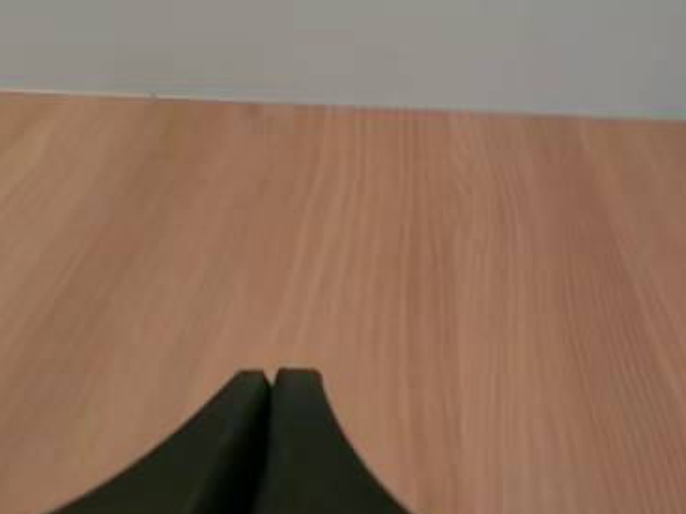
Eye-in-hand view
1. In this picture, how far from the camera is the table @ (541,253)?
Approximately 35.3 cm.
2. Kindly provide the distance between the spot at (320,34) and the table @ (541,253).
Approximately 20.2 cm.
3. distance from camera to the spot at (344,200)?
Approximately 38.8 cm.
